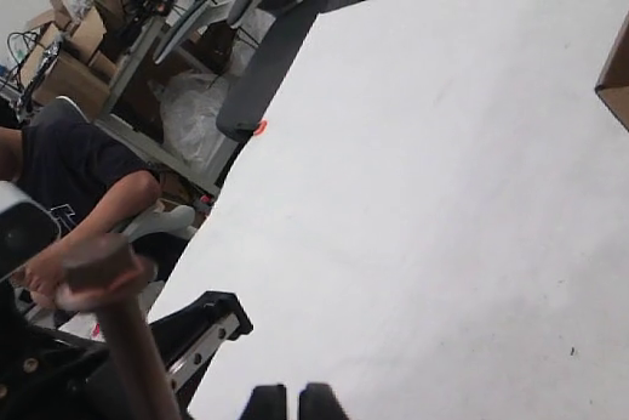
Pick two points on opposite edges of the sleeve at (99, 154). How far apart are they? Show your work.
Physical size ≈ 10.7 cm
Endpoints: (86, 175), (112, 137)
Size in pixels = √((112 - 86)² + (175 - 137)²) = 46 px
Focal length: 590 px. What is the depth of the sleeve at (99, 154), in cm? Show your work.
Distance from the camera = focal length × physical size / size in pixels = 590 × 10.7 / 46 = 137.2 cm
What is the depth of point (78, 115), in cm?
149.1
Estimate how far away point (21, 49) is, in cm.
272.1
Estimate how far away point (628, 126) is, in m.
0.315
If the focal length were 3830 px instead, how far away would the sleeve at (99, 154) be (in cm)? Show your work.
Distance from the camera = focal length × physical size / size in pixels = 3830 × 10.7 / 46 = 890.9 cm
